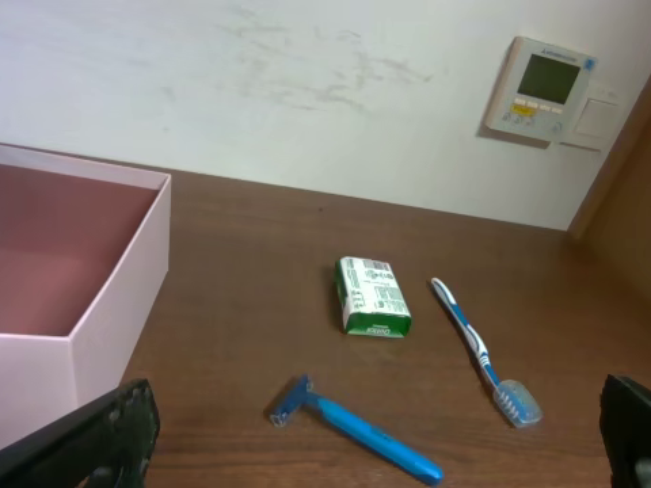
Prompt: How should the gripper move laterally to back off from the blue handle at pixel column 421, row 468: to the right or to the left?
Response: Left.

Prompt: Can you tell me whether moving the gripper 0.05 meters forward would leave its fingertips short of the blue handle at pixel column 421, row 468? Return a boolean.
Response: True

